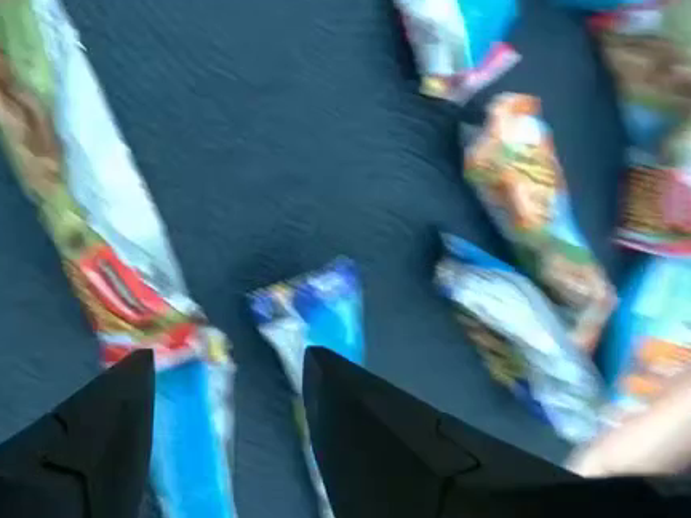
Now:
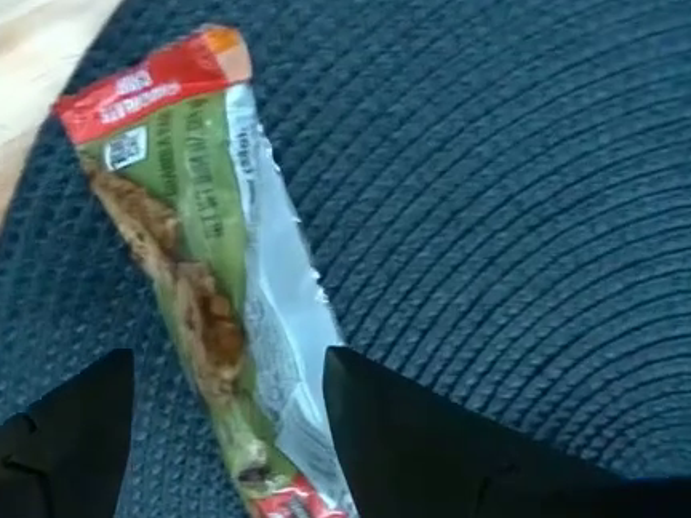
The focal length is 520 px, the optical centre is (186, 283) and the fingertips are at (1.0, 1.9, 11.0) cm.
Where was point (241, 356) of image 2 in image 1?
[61, 161]
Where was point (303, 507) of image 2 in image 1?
[109, 267]
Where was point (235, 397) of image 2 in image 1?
[59, 184]
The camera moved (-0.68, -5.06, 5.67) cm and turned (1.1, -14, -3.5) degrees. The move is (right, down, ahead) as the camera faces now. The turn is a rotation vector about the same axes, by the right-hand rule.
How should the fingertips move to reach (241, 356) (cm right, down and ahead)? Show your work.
Match in image 1: (61, 161)
Lens distortion: small
With the camera's turn undone = (61, 161) rotated by (-1.1, 14, 3.5) degrees = (198, 171)
Shift in y = 171 - 356 = -185 px
Pixels from centre = 171 - 283 = -112 px
Depth = (focal length * move down - pixels from centre * move ahead) / shift = (520 * (-5.06) - (-112) * 5.67) / (-185) = (-2631.2 - (-635.04)) / (-185) = -1996.16 / (-185) = 10.8 cm
Right of the camera = (x - centre x) * depth / focal length = (241 - 186) * 10.8 / 520 = 1.1 cm
Down from the camera = (y - centre y) * depth / focal length = (356 - 283) * 10.8 / 520 = 1.5 cm
Offset = (right, down, depth) - fingertips = (1.1, 1.5, 10.8) - (1.0, 1.9, 11.0) = (0.1, -0.4, -0.2) cm
Between the fingers? yes
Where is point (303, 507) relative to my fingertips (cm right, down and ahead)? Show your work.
Match in image 1: (109, 267)
Lens distortion: small
With the camera's turn undone = (109, 267) rotated by (-1.1, 14, 3.5) degrees = (238, 276)
Shift in y = 276 - 507 = -231 px
Pixels from centre = 276 - 283 = -7 px
Depth = (focal length * move down - pixels from centre * move ahead) / shift = (520 * (-5.06) - (-7) * 5.67) / (-231) = (-2631.2 - (-39.69)) / (-231) = -2591.51 / (-231) = 11.2 cm
Right of the camera = (x - centre x) * depth / focal length = (303 - 186) * 11.2 / 520 = 2.5 cm
Down from the camera = (y - centre y) * depth / focal length = (507 - 283) * 11.2 / 520 = 4.8 cm
Offset = (right, down, depth) - fingertips = (2.5, 4.8, 11.2) - (1.0, 1.9, 11.0) = (1.5, 2.9, 0.2) cm
Between the fingers? no
